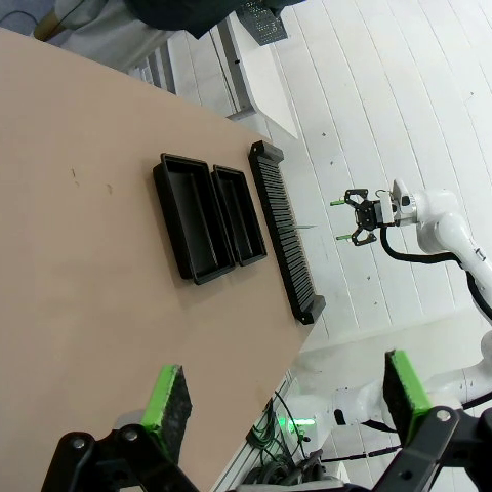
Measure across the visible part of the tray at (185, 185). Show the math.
Physical size ≈ 18.7 cm
Edges: (176, 156), (210, 280)
Apparent size = √((210 − 176)² + (280 − 156)²) = 129 px
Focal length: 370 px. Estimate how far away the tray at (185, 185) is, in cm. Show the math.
Distance from the camera = focal length × physical size / apparent size = 370 × 18.7 / 129 = 53.6 cm
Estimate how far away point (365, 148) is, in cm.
202.0
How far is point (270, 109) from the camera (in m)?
1.313
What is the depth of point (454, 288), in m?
1.917
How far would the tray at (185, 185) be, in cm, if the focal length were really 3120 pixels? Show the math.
Distance from the camera = focal length × physical size / apparent size = 3120 × 18.7 / 129 = 452.3 cm
